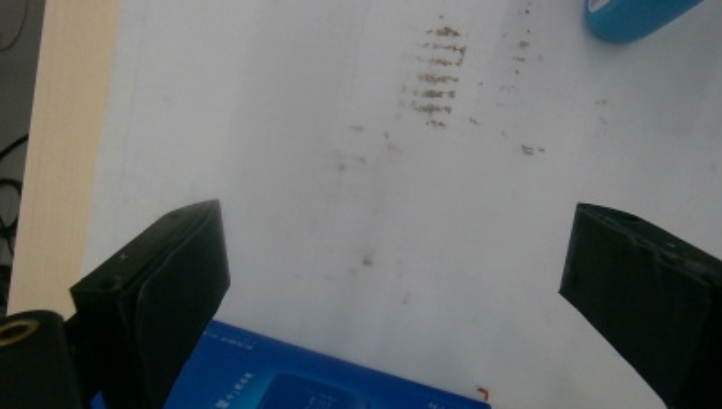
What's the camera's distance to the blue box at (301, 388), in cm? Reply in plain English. 26.0 centimetres from the camera.
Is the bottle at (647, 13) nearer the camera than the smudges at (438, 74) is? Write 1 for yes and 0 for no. 1
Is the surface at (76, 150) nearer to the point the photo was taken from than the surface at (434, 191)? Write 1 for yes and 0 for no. 0
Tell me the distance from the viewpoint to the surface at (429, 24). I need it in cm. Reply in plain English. Roughly 28.7 centimetres.
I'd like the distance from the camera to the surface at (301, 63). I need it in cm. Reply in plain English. The depth is 30.2 centimetres.
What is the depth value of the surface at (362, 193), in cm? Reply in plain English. 30.2 centimetres from the camera.
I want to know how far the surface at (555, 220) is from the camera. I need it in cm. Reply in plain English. Roughly 28.5 centimetres from the viewpoint.
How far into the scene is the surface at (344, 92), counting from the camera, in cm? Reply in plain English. Close to 29.9 centimetres.
